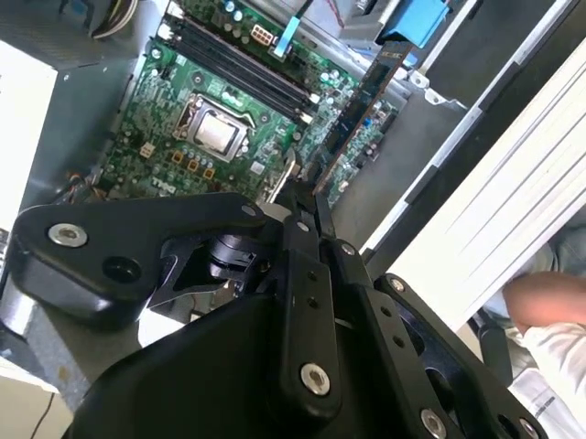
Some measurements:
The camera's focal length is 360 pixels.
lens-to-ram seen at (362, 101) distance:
16 cm
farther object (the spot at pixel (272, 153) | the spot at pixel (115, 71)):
the spot at pixel (272, 153)
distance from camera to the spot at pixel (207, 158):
39 cm
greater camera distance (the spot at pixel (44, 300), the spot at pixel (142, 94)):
the spot at pixel (142, 94)
